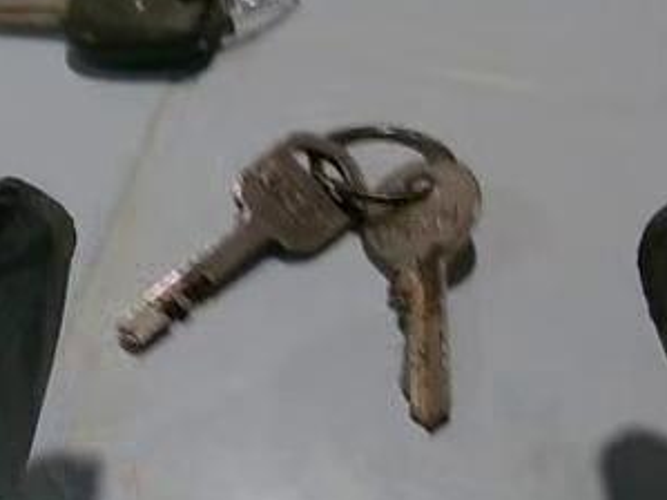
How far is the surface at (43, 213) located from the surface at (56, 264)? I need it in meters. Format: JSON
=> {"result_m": 0.006}
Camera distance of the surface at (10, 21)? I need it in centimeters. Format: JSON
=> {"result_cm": 19.8}
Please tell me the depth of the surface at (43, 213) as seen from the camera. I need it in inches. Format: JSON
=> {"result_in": 3.8}
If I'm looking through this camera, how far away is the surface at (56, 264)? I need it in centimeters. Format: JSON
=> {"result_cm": 9.8}
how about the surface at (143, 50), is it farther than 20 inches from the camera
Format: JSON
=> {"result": false}
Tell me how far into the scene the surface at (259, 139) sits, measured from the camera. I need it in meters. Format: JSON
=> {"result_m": 0.177}
